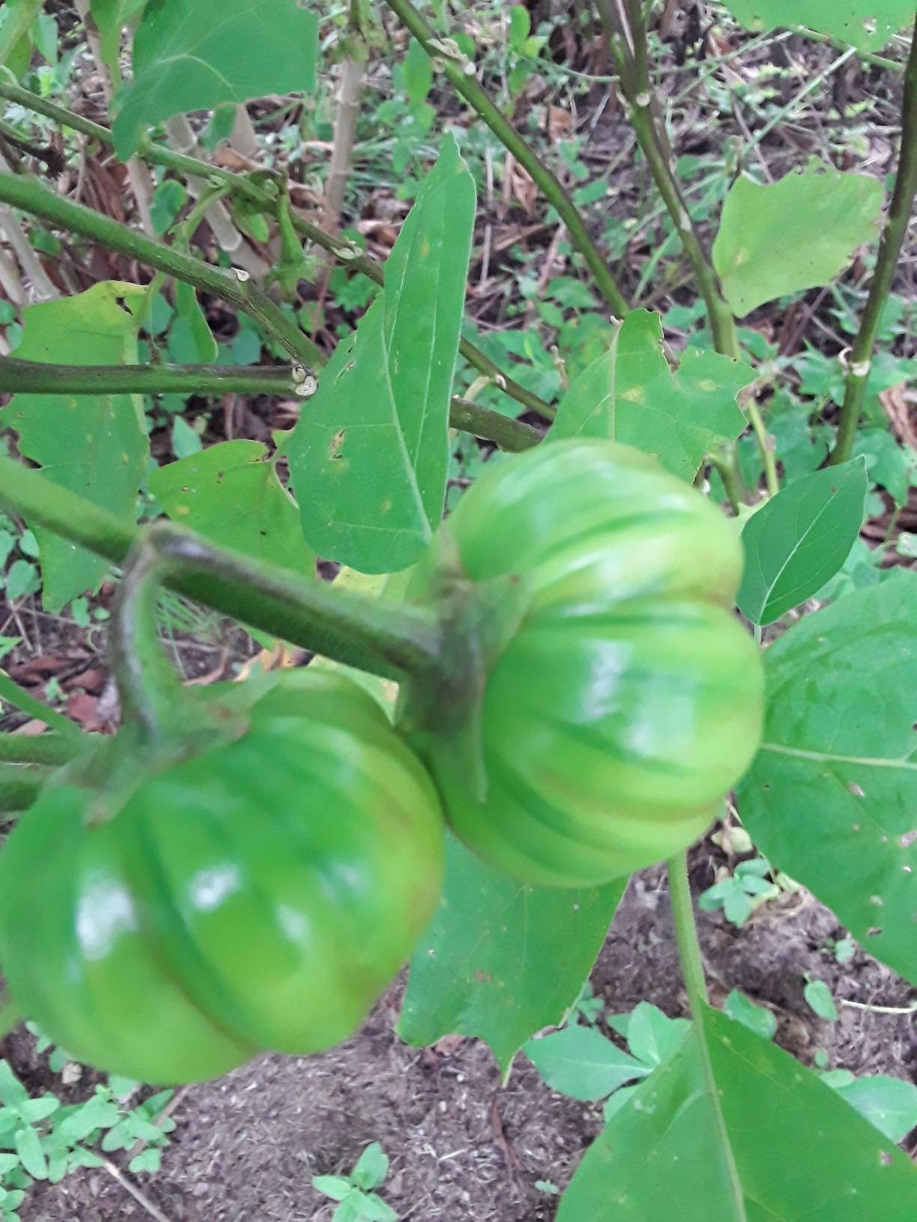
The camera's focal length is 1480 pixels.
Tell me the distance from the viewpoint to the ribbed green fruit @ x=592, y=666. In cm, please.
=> 20.6
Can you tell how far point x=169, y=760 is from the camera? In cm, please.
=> 20.4
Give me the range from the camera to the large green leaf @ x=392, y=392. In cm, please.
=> 30.6
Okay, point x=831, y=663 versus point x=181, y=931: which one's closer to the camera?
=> point x=181, y=931
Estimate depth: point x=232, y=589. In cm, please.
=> 20.4
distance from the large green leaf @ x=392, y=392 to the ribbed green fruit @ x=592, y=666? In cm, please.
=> 11.7
